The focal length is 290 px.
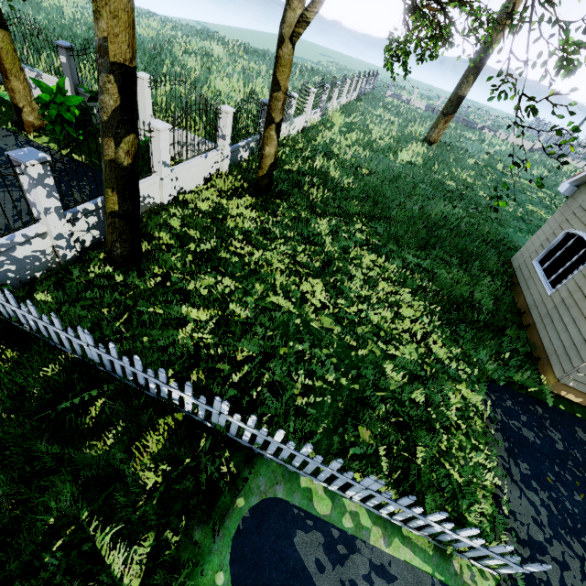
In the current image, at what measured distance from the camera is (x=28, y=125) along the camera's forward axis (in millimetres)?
10406

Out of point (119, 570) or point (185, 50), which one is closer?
point (119, 570)

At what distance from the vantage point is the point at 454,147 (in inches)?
1010

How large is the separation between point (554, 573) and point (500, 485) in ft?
4.01

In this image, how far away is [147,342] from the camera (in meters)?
5.46

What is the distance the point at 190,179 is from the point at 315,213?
14.5 ft

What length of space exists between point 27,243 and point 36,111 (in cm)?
839

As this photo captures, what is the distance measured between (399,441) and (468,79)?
2421 cm

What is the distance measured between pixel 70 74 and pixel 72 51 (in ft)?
2.55

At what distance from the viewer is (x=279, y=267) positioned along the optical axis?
7969 millimetres

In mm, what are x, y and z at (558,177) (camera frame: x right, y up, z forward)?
(24526, 10717, 27109)

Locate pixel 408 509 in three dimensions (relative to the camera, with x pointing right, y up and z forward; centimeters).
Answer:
(164, -307, 416)

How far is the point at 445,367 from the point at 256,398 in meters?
4.50

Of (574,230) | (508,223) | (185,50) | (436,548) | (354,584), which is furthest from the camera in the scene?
(185,50)

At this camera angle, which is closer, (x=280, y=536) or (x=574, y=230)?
(x=280, y=536)

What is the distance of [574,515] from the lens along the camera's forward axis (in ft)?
17.5

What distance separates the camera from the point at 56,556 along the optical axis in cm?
364

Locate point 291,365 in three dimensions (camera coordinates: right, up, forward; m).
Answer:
(-0.03, -1.46, 5.88)

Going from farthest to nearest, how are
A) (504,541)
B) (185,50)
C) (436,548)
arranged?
(185,50) > (504,541) > (436,548)

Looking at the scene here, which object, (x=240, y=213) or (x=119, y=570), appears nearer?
(x=119, y=570)

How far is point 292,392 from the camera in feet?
18.0

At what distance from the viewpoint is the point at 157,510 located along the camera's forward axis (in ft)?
13.3

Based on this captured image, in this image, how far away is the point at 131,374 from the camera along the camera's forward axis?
15.8 feet
